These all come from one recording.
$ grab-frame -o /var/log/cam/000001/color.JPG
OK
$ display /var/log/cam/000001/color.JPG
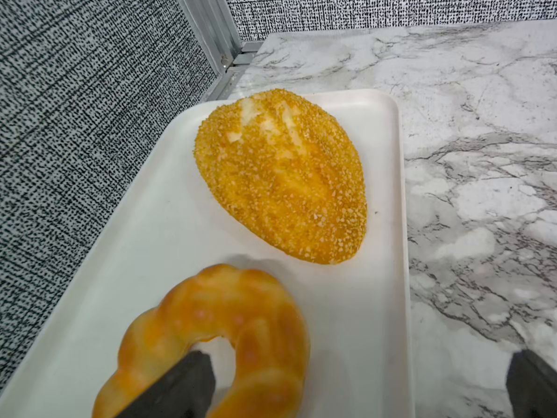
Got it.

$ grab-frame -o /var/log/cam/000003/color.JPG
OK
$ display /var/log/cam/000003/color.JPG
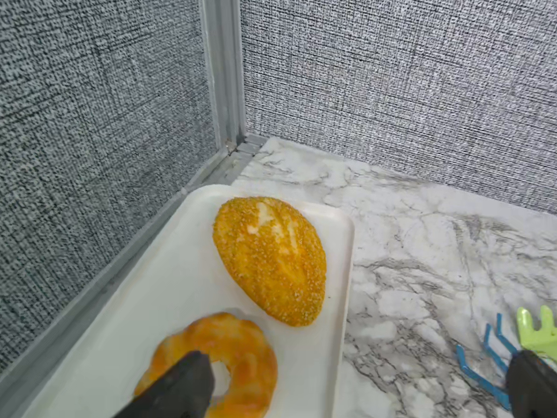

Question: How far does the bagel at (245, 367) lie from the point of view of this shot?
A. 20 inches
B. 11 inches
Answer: B

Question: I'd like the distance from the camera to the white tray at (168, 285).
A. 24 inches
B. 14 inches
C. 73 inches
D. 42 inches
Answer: B

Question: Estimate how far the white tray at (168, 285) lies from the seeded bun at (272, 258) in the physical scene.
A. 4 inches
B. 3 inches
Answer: A

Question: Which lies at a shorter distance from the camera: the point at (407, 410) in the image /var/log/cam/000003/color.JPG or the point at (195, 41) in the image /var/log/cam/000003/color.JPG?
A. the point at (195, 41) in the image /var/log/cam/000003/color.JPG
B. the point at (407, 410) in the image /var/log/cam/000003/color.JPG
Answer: B

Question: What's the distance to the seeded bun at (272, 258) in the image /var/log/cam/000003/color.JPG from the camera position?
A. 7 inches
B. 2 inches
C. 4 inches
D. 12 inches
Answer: D

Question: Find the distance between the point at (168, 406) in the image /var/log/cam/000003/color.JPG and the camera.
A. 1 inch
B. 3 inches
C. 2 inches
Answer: B

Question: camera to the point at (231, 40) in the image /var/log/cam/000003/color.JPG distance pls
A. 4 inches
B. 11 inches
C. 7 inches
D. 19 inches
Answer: D

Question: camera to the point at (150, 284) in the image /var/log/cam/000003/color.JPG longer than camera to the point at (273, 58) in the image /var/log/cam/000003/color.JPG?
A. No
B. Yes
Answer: A

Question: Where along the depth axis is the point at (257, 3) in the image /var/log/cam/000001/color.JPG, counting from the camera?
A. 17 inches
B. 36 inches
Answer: A

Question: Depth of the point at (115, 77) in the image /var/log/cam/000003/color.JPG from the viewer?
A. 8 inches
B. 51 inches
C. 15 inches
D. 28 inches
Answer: C

